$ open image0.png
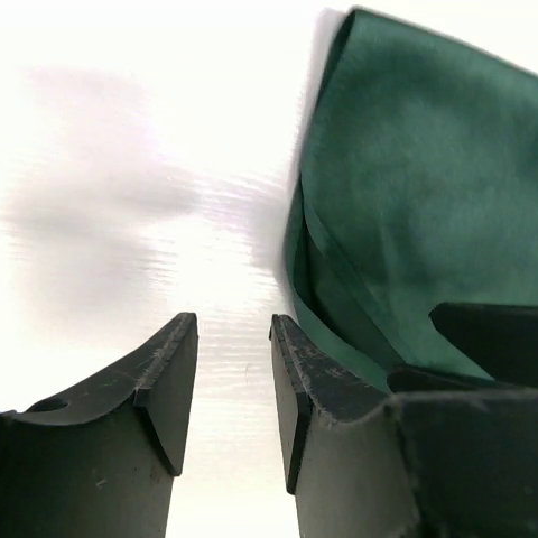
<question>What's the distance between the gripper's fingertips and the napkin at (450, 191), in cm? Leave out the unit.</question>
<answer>15.5</answer>
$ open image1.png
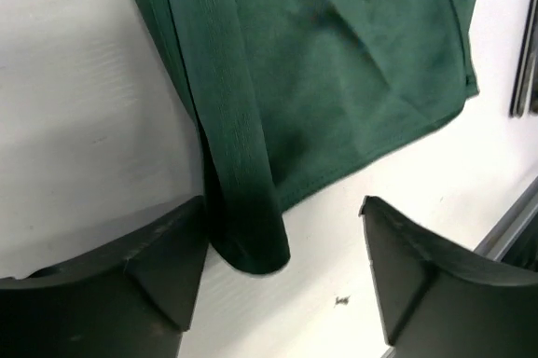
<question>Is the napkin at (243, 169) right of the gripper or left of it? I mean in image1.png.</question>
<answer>left</answer>
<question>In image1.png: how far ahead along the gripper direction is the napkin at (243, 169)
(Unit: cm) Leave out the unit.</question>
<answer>0.7</answer>
